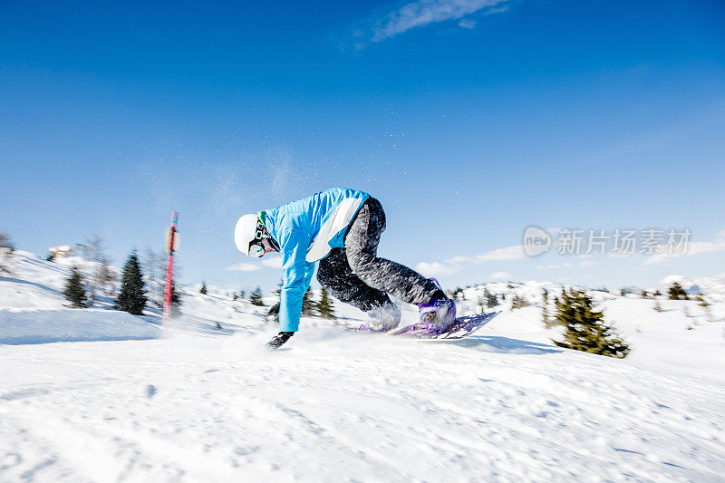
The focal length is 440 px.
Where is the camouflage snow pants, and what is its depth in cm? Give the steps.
Position in the image: (370, 269)
Opposite edges: (344, 240), (409, 303)
Size in pixels = √((409 − 344)² + (303 − 240)²) = 91 px
Physical size ≈ 57.3 cm
Depth = focal length × physical size / size in pixels = 440 × 57.3 / 91 = 277.1 cm
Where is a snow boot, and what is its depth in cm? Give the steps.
Position in the image: (438, 311)
Opposite edges: (437, 280), (437, 330)
Size in pixels = 330 − 280 = 50 px
Physical size ≈ 31.4 cm
Depth = focal length × physical size / size in pixels = 440 × 31.4 / 50 = 276.3 cm
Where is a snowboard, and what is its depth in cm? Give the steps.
Position in the image: (449, 332)
Opposite edges: (388, 334), (499, 313)
Size in pixels = √((499 − 388)² + (334 − 313)²) = 113 px
Physical size ≈ 72.1 cm
Depth = focal length × physical size / size in pixels = 440 × 72.1 / 113 = 280.7 cm
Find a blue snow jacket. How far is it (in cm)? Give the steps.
Position in the image: (307, 240)
Opposite edges: (280, 329), (333, 188)
Size in pixels = √((333 − 280)² + (329 − 188)²) = 151 px
Physical size ≈ 96.4 cm
Depth = focal length × physical size / size in pixels = 440 × 96.4 / 151 = 280.9 cm
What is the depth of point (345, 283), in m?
3.19
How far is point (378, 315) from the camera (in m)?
3.20
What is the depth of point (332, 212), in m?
2.80
